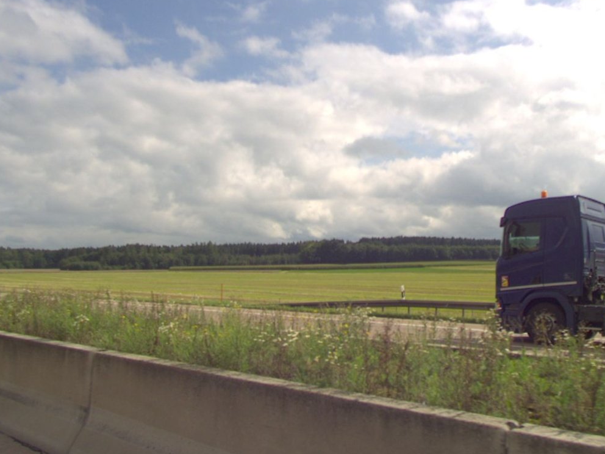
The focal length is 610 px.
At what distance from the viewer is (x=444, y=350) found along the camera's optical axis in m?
12.4

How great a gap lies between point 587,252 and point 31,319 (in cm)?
1128

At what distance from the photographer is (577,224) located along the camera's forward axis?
13456 millimetres

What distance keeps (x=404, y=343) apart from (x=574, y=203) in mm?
4997

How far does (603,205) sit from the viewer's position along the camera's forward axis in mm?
13099

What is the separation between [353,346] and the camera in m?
12.9

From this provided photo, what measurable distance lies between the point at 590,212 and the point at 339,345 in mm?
6325

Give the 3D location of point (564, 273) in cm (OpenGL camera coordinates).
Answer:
(600, -103, -1351)

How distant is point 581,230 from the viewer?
43.7 ft

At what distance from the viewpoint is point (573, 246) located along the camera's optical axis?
44.0ft

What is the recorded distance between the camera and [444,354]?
11.7m

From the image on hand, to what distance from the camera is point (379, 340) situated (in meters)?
14.5

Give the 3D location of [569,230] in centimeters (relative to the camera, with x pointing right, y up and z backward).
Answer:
(610, -9, -1352)

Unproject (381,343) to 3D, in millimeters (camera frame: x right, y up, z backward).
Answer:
(1842, -2595, -13788)

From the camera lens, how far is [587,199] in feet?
44.0
